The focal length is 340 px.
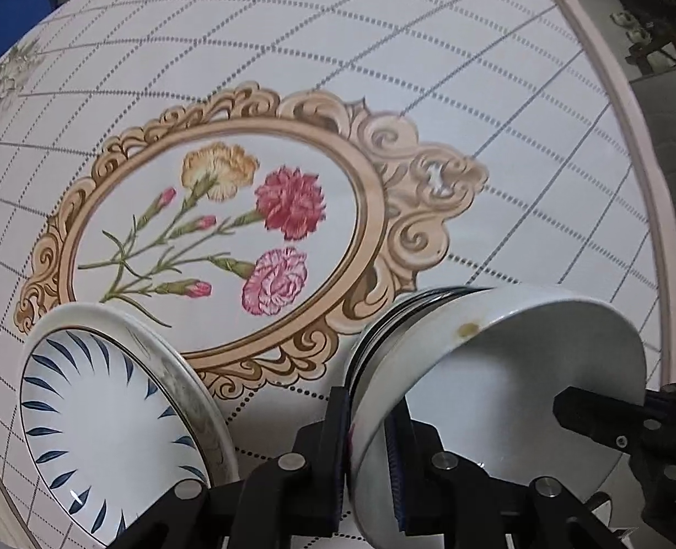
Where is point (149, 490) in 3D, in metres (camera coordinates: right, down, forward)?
(-0.144, 0.154, 0.183)

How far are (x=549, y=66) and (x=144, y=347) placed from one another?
38.5 centimetres

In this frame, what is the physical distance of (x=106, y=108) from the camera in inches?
8.20

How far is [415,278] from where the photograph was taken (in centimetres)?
21.3

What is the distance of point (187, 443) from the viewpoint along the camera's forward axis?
0.175 meters

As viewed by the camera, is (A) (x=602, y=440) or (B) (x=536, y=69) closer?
(A) (x=602, y=440)

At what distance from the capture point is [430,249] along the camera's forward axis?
214 mm

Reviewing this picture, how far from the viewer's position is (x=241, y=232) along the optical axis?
21.0cm

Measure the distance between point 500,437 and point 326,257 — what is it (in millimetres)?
144

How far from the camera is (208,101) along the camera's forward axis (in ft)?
0.694

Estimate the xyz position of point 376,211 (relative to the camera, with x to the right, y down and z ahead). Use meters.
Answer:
(0.024, -0.041, 0.213)

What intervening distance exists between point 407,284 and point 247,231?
0.353 ft

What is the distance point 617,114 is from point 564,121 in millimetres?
91

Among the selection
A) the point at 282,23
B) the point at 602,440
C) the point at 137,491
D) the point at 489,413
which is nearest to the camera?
the point at 602,440

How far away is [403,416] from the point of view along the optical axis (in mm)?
90

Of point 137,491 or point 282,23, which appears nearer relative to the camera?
point 137,491

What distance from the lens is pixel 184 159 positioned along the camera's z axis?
20.9cm

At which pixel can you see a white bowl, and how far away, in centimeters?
[521,390], 12.7 centimeters
